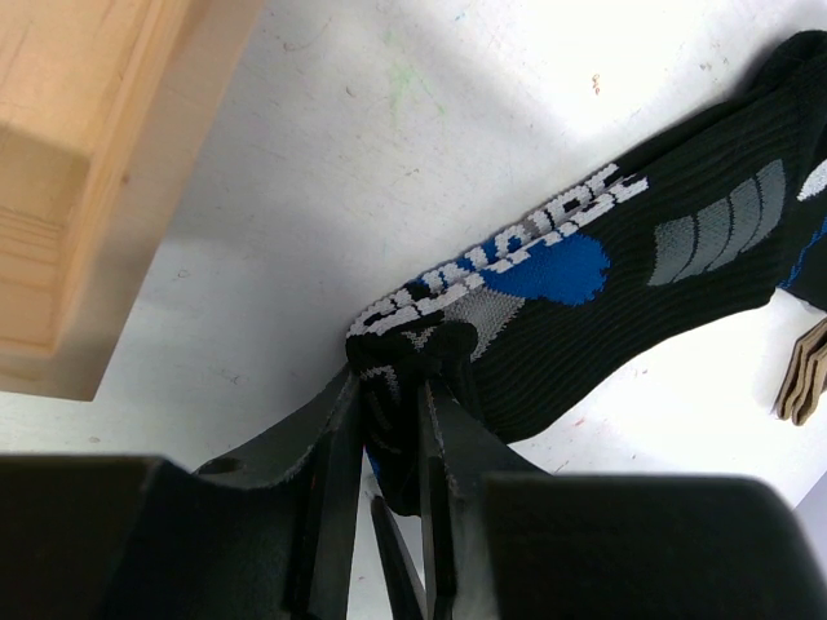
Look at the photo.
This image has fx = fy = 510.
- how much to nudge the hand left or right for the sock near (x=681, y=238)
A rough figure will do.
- It's 10 centimeters to the right.
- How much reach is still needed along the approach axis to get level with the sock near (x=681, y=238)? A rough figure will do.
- Estimated 5 centimeters.
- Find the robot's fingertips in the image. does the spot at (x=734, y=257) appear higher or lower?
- The spot at (x=734, y=257) is higher in the image.
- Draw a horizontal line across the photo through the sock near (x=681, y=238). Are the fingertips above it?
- No.
